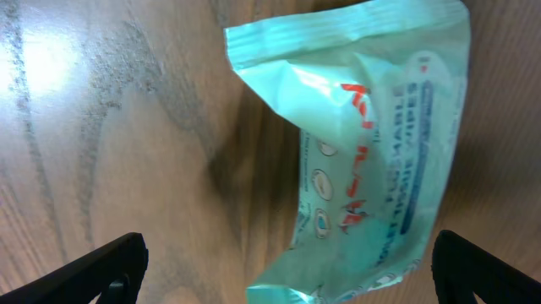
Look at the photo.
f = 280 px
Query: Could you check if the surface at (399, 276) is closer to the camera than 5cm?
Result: No
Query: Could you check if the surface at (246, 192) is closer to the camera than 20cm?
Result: Yes
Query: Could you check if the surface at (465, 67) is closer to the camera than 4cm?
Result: No
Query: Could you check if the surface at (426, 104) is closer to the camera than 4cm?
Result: No
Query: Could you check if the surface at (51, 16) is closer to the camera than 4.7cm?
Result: No
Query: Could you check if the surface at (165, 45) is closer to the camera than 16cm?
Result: Yes
